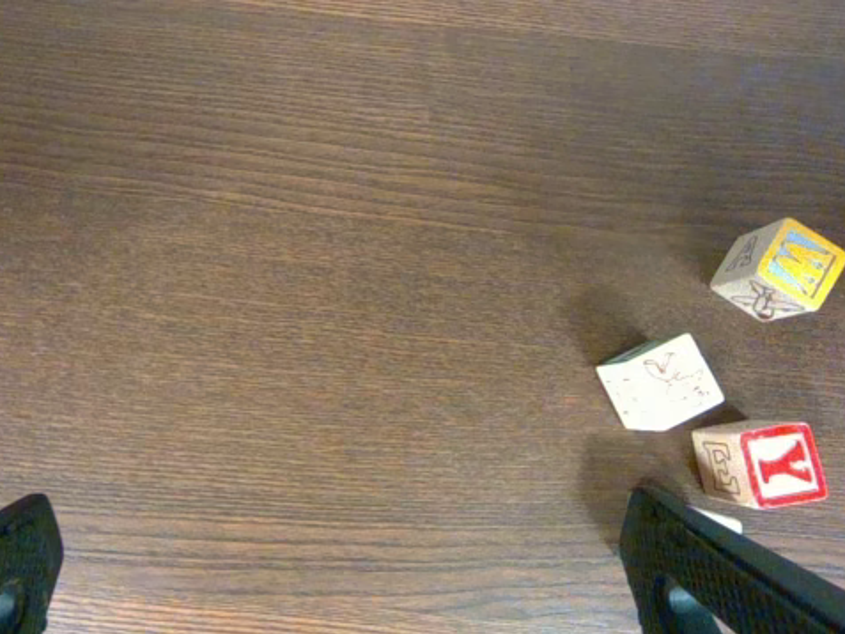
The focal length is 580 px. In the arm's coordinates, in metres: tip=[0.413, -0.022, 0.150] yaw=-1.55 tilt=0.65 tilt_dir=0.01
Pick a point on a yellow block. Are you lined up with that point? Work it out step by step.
Yellow block: pixel (806, 259)
Where the gripper would land if lowered straight down: (337, 466)
Offset right in the image: about 0.197 m
Offset up in the image: about 0.088 m
Image right, in the arm's axes = (cos(yaw), sin(yaw)) = (cos(-1.55), sin(-1.55)) = (0.021, -1.000)
Image up, in the arm's axes = (-sin(yaw), cos(yaw)) = (1.000, 0.021)
Move = offset right * image right + offset up * image up = 0.197 * (0.021, -1.000) + 0.088 * (1.000, 0.021) = (0.092, -0.195) m
Target = tip + move = (0.413, -0.022) + (0.092, -0.195) = (0.505, -0.217) m
Length of the move = sqrt(0.092^2 + (-0.195)^2) = 0.216 m
Lined up (within 0.02 m)? 0.216 >= 0.02, so no
